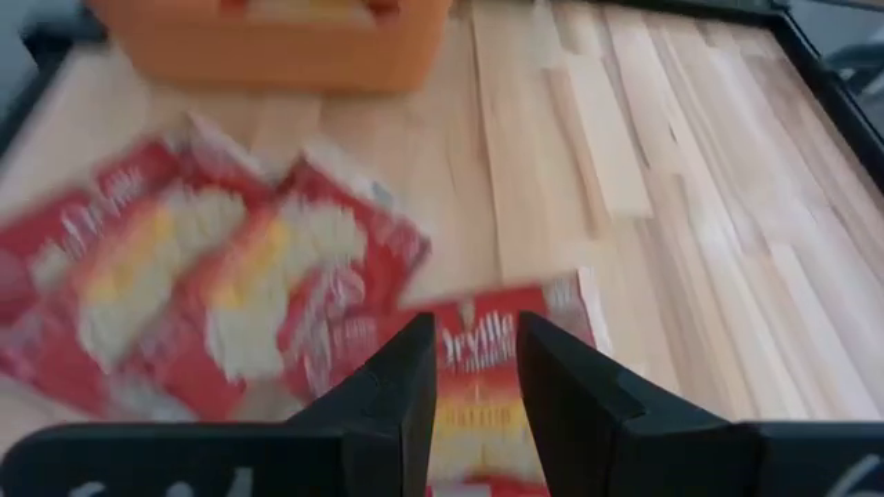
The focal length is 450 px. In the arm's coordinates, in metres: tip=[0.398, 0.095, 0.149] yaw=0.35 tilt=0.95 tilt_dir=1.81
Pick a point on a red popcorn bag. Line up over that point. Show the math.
Red popcorn bag: pixel (65, 345)
Spot straight below the gripper: (413, 445)
Offset right in the picture ≈ -0.185 m
Offset up in the picture ≈ 0.040 m
Picture right, in the arm's axes = (cos(yaw), sin(yaw)) = (cos(0.35), sin(0.35)) = (0.939, 0.343)
Picture up, in the arm's axes = (-sin(yaw), cos(yaw)) = (-0.343, 0.939)
Move = offset right × picture right + offset up × picture up = -0.185 × (0.939, 0.343) + 0.040 × (-0.343, 0.939) = (-0.187, -0.026) m
Target = tip + move = (0.398, 0.095) + (-0.187, -0.026) = (0.211, 0.069) m
Length of the move = √((-0.187)² + (-0.026)²) = 0.189 m
Lined up to begin with (within 0.02 m)? 0.189 ≥ 0.02, so no
